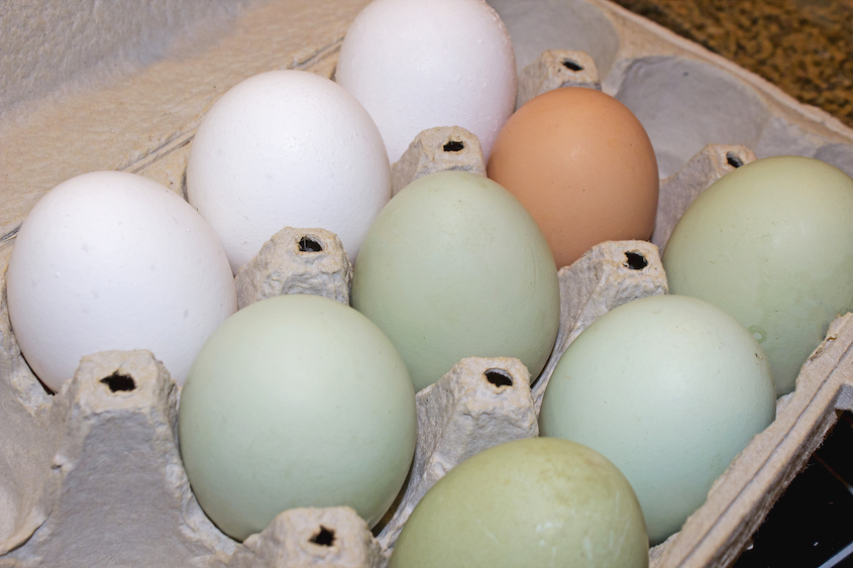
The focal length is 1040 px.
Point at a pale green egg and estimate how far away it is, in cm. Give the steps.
Pixel: (296, 414)
Edges: (185, 466), (405, 365)
Size in the image = sqrt((405 - 185)^2 + (466 - 365)^2) = 242 px
Physical size ≈ 4.4 cm
Depth = focal length * physical size / size in the image = 1040 * 4.4 / 242 = 18.9 cm
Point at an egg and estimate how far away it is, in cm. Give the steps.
Pixel: (662, 399)
Edges: (583, 330), (729, 461)
Size in the image = sqrt((729 - 583)^2 + (461 - 330)^2) = 196 px
Physical size ≈ 3.8 cm
Depth = focal length * physical size / size in the image = 1040 * 3.8 / 196 = 20.2 cm
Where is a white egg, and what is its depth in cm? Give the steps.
Pixel: (286, 163)
Edges: (187, 174), (383, 153)
Size in the image = sqrt((383 - 187)^2 + (174 - 153)^2) = 197 px
Physical size ≈ 4.3 cm
Depth = focal length * physical size / size in the image = 1040 * 4.3 / 197 = 22.7 cm
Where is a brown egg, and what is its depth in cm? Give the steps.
Pixel: (579, 169)
Edges: (523, 107), (640, 238)
Size in the image = sqrt((640 - 523)^2 + (238 - 107)^2) = 176 px
Physical size ≈ 4.2 cm
Depth = focal length * physical size / size in the image = 1040 * 4.2 / 176 = 24.8 cm
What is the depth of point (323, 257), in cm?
22.1
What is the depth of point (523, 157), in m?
0.248
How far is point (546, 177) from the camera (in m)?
0.244
